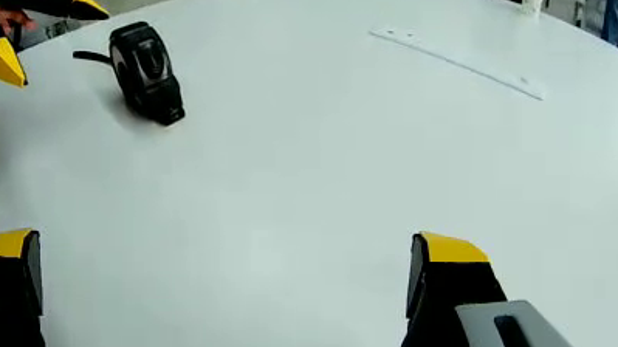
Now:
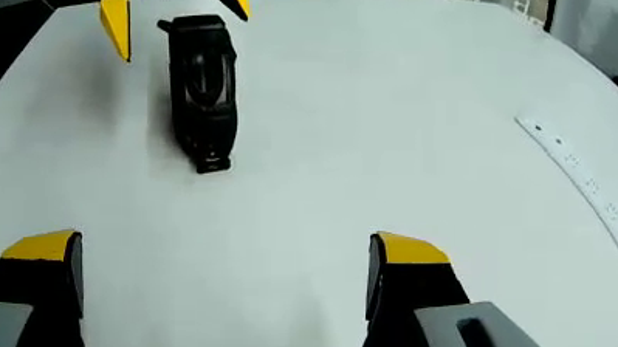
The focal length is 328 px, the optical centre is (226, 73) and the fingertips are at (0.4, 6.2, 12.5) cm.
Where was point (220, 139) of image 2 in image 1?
[172, 98]
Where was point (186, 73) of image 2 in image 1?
[140, 58]
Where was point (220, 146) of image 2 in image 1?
[174, 102]
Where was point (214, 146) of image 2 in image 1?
[170, 104]
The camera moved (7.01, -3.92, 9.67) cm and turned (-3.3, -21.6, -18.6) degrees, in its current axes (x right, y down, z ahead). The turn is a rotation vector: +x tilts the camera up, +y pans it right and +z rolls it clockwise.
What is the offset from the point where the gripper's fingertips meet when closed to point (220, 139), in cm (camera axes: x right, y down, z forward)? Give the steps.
Same point in image 1: (172, 98)
Lens distortion: small
Without the rotation = (172, 98) rotated by (3.3, 21.6, 18.6) degrees = (293, 81)
Parallax in x = 293 - 220 = 73 px
Pixels from centre = 293 - 226 = 67 px
Depth = (focal length * move right - pixels from centre * move ahead) / parallax = (328 * 7.01 - 67 * 9.67) / 73 = (2299.28 - 647.89) / 73 = 1651.39 / 73 = 22.6 cm
Right of the camera: about -0.5 cm
Down from the camera: about 4.7 cm
Offset = (right, down, depth) - fingertips = (-0.5, 4.7, 22.6) - (0.4, 6.2, 12.5) = (-0.9, -1.5, 10.1) cm
Between the fingers? no
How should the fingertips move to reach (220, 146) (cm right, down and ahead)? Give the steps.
Same point in image 1: (174, 102)
Lens distortion: small
Without the rotation = (174, 102) rotated by (3.3, 21.6, 18.6) degrees = (293, 85)
Parallax in x = 293 - 220 = 73 px
Pixels from centre = 293 - 226 = 67 px
Depth = (focal length * move right - pixels from centre * move ahead) / parallax = (328 * 7.01 - 67 * 9.67) / 73 = (2299.28 - 647.89) / 73 = 1651.39 / 73 = 22.6 cm
Right of the camera = (x - centre x) * depth / focal length = (220 - 226) * 22.6 / 328 = -0.4 cm
Down from the camera = (y - centre y) * depth / focal length = (146 - 73) * 22.6 / 328 = 5.0 cm
Offset = (right, down, depth) - fingertips = (-0.4, 5.0, 22.6) - (0.4, 6.2, 12.5) = (-0.8, -1.2, 10.1) cm
Between the fingers? no
